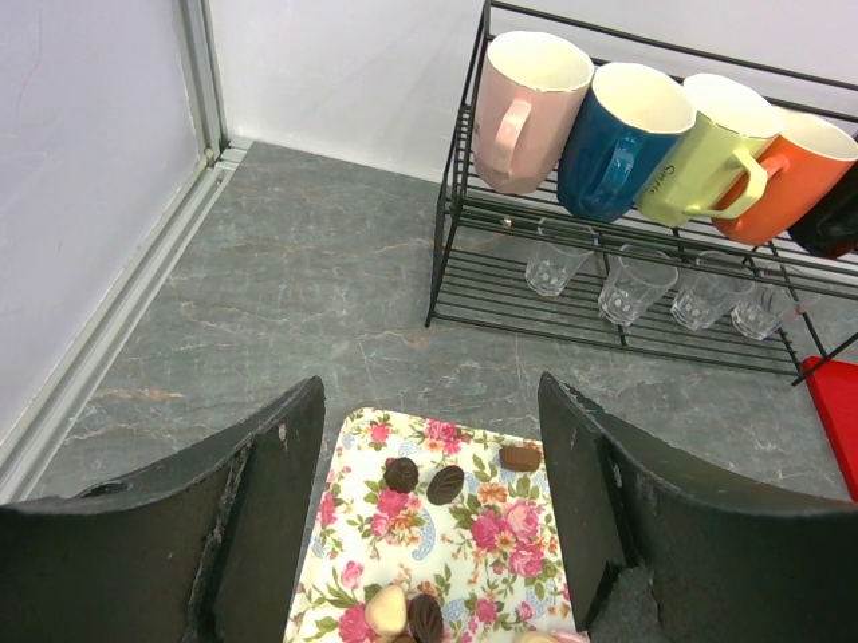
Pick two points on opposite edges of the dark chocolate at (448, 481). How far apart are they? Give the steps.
True span ≈ 3.5 cm
Opposite edges: (434, 505), (457, 467)
Span in the image = sqrt((457 - 434)^2 + (505 - 467)^2) = 44 px
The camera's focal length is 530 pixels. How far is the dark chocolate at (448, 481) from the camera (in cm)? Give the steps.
Depth = focal length * true span / span in the image = 530 * 3.5 / 44 = 42.2 cm
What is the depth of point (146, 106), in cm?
54.9
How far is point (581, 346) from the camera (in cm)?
56.5
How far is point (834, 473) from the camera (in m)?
0.523
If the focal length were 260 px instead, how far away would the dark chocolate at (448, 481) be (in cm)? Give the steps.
Depth = focal length * true span / span in the image = 260 * 3.5 / 44 = 20.7 cm
